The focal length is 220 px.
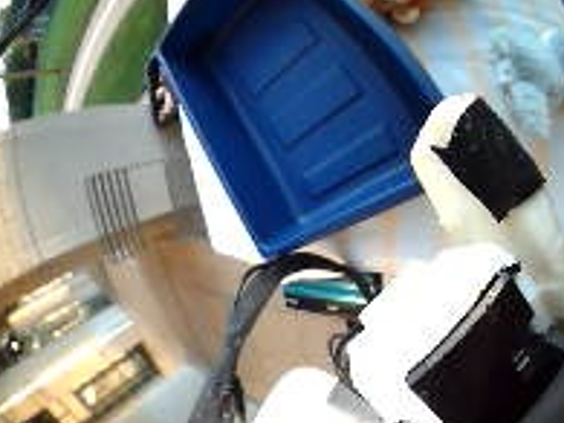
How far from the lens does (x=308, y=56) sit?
26.3 centimetres

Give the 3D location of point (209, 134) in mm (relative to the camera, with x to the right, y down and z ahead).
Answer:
(-96, -105, 286)

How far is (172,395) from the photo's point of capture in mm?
2720

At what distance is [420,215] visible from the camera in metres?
0.244

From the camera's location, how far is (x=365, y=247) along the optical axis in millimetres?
294

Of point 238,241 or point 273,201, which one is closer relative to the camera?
point 273,201

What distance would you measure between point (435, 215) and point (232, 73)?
14.16 inches

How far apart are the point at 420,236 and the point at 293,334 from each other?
5.198ft

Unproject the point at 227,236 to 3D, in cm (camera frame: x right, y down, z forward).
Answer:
(-11.3, 4.9, 44.1)

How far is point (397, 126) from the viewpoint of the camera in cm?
22.9

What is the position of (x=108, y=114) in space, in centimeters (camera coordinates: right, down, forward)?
(-106.5, -65.3, 110.0)

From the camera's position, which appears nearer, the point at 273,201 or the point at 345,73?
the point at 345,73

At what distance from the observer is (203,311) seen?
219.9cm

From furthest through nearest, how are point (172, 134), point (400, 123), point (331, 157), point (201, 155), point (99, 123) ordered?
point (172, 134), point (99, 123), point (201, 155), point (331, 157), point (400, 123)

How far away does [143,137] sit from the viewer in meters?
1.289

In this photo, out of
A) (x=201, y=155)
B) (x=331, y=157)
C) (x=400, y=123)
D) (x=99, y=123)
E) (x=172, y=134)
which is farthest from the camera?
(x=172, y=134)

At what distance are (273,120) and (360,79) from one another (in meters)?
0.132

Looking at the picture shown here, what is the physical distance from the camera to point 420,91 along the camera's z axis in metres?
0.143

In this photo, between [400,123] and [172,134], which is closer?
[400,123]

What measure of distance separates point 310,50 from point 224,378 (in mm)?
373

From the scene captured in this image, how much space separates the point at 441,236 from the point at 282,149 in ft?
0.797

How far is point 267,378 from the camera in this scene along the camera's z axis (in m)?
1.948

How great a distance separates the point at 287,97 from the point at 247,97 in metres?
0.073
